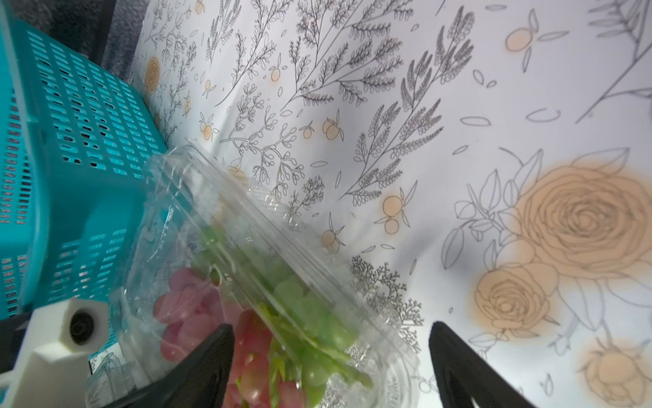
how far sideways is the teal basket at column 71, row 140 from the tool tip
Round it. It's 19 cm to the left.
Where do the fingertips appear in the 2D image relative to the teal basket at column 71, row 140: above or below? The fingertips appear below the teal basket at column 71, row 140 in the 2D image.
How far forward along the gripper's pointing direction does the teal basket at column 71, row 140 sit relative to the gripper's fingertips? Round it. 11 cm forward.
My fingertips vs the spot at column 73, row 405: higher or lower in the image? In the image, the fingertips appear higher than the spot at column 73, row 405.
